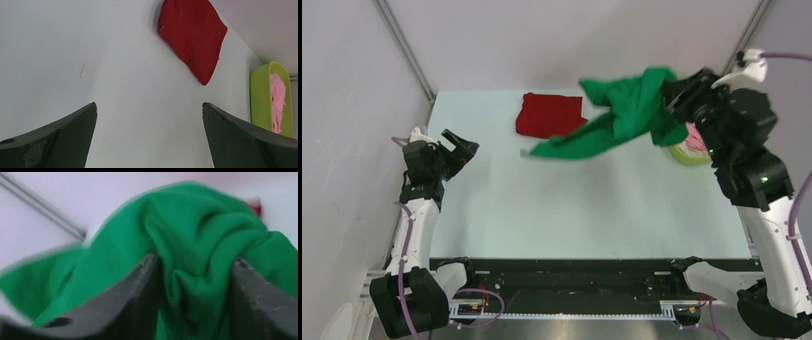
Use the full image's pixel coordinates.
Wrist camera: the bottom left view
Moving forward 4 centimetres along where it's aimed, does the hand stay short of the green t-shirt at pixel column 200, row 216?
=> nope
